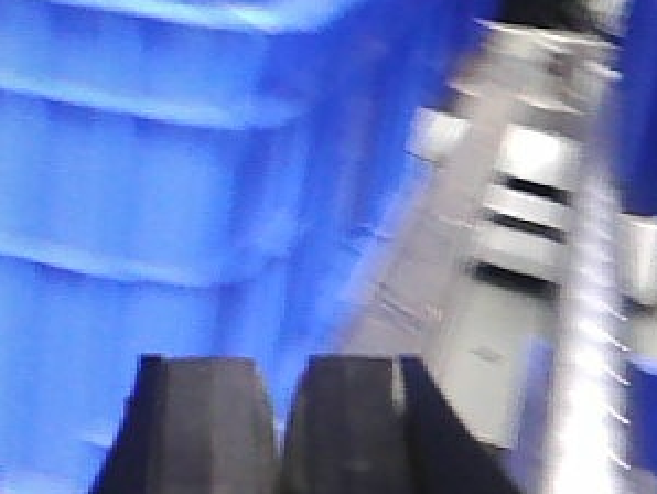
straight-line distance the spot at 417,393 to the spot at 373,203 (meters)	0.402
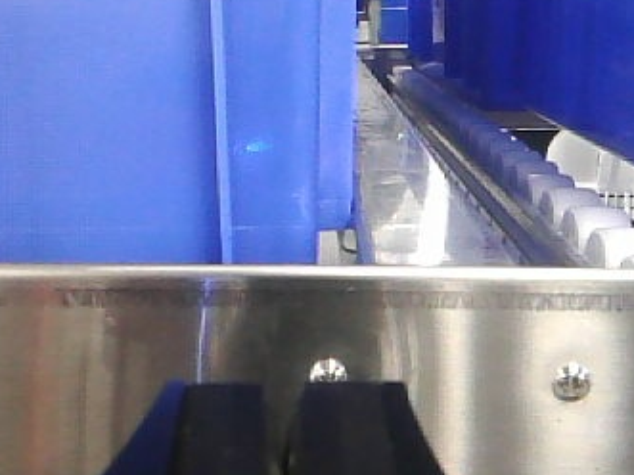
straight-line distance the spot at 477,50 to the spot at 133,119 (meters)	0.472
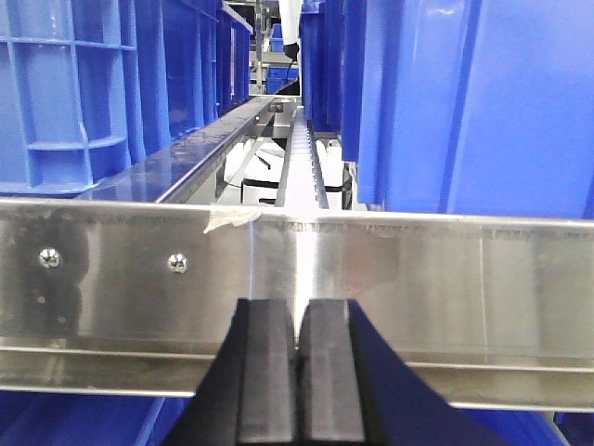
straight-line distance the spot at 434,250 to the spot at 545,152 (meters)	0.074
